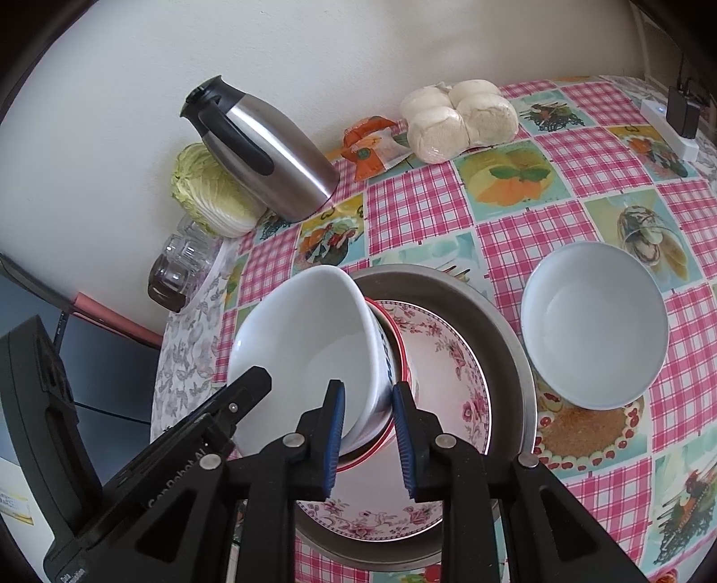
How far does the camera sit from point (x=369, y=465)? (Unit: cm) Roughly 19 centimetres.
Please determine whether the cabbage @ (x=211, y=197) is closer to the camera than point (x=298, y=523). No
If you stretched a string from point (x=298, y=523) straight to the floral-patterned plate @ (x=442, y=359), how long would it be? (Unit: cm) Close to 17 centimetres.
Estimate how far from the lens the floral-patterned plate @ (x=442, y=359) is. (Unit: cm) Looks like 19 centimetres.
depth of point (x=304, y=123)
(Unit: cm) Estimated at 44 centimetres.
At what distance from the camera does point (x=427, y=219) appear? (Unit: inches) 11 inches or so.
